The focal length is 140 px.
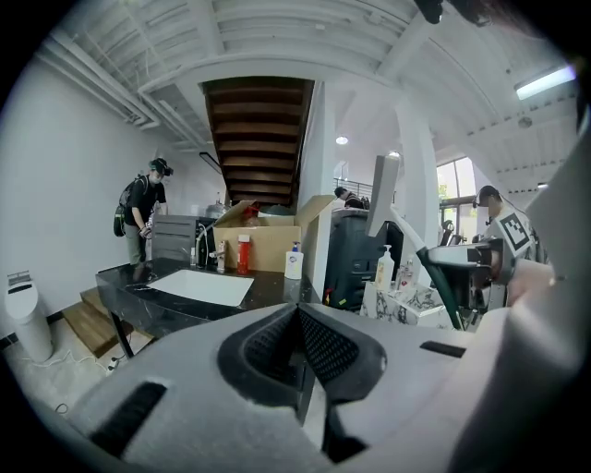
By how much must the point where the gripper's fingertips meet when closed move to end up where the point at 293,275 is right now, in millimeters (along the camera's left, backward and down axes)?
(25, -604, 159)

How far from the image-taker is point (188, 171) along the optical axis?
2691mm

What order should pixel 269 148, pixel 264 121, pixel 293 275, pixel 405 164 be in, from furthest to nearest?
pixel 269 148 → pixel 264 121 → pixel 405 164 → pixel 293 275

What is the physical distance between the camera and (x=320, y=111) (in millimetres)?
1139

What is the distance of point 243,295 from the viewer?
541 mm

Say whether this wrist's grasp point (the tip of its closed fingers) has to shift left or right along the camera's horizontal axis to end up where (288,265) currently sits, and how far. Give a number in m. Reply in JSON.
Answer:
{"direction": "left", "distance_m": 0.050}

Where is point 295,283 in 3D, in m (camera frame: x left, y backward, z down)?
(0.003, -0.669, 0.237)

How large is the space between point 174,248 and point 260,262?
0.82 m

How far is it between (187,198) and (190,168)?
0.74 m

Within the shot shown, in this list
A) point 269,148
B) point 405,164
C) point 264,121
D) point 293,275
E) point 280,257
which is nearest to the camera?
point 293,275

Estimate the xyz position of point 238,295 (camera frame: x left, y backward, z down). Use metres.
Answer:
(0.247, -0.544, 0.256)

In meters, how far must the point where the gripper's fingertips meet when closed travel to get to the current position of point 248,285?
0.59

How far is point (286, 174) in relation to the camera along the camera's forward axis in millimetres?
2361

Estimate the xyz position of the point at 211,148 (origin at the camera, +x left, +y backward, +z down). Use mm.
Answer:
(1827, -2453, -1886)

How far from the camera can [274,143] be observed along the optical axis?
183.9 cm

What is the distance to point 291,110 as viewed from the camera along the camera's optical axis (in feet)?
4.58

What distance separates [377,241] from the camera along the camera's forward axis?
119.7 cm

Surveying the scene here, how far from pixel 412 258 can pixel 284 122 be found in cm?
209.1

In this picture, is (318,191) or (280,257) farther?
(318,191)

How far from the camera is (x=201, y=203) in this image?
2.91m

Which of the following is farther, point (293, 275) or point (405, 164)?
point (405, 164)

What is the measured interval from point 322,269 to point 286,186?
2.01 meters

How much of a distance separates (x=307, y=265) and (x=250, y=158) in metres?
1.92

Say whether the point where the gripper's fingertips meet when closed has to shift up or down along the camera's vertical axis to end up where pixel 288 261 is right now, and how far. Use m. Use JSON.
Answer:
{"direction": "down", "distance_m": 0.086}

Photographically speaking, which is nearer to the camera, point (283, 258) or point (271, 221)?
point (283, 258)

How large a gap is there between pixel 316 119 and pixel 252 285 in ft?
5.95

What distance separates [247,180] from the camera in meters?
2.42
